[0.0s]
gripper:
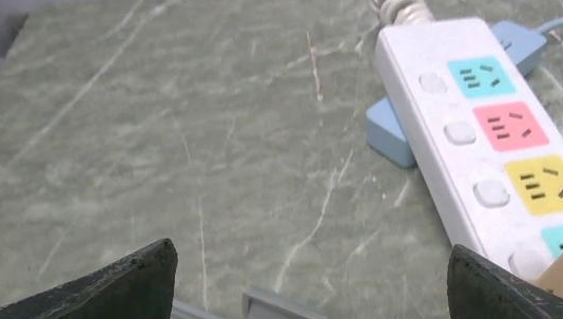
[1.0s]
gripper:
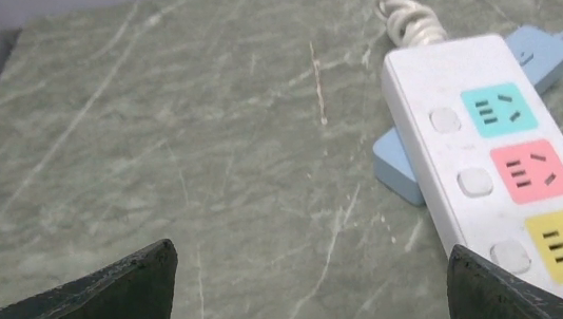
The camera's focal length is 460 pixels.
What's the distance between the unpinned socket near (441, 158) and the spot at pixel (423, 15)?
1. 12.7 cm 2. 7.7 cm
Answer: 1
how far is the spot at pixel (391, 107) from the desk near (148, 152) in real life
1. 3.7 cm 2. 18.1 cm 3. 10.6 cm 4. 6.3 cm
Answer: 2
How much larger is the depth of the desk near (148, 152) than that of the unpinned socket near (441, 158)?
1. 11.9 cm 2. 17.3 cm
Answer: 1
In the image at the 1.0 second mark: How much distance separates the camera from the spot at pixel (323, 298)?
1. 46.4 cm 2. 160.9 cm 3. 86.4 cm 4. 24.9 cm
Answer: 4
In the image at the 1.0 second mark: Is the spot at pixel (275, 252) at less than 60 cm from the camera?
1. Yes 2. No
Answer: 1
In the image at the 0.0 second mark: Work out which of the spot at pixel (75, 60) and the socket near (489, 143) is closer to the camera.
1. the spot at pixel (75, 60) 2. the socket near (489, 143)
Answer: 2
